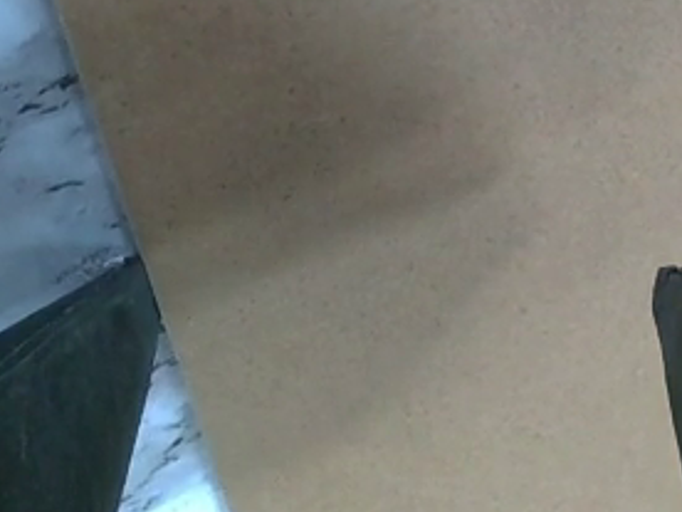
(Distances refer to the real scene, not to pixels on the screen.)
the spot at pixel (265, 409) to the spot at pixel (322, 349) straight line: 1.5 cm
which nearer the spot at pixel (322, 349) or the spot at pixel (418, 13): the spot at pixel (418, 13)
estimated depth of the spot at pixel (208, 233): 15.3 cm
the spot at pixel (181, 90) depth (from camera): 13.7 cm
